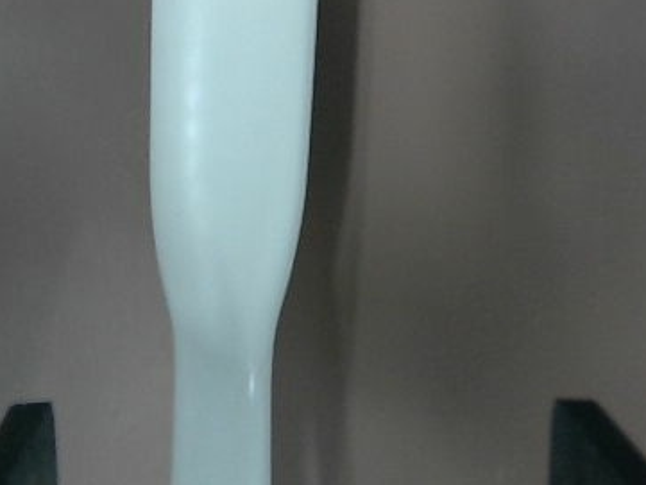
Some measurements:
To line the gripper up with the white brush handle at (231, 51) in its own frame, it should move 0.6 inches left and 2.8 inches up.
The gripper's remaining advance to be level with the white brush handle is 1.1 inches.
